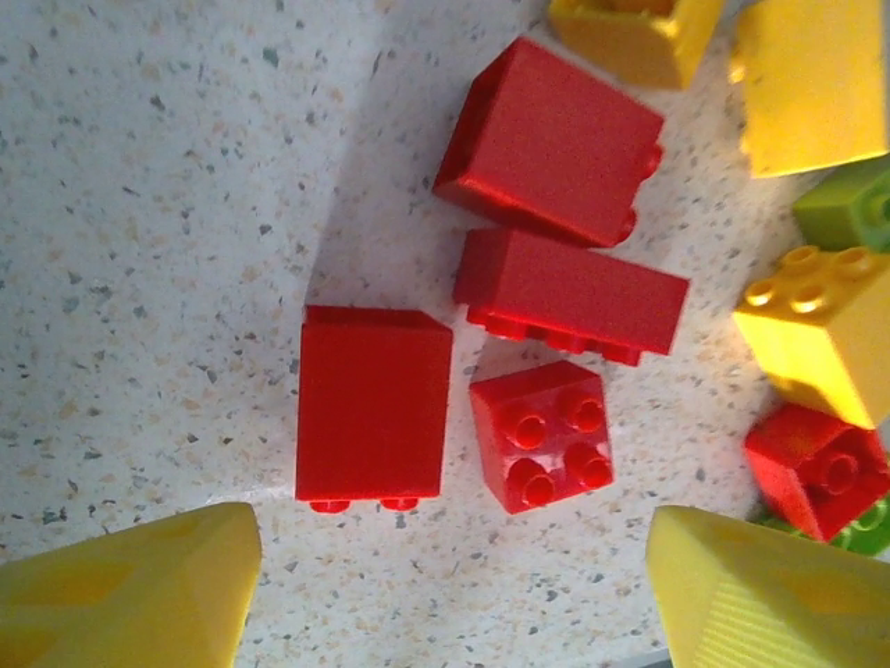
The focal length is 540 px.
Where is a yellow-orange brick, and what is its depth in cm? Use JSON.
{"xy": [814, 323], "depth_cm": 14.3}
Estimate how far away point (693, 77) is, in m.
0.154
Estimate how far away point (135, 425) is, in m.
0.133
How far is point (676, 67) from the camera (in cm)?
13.2
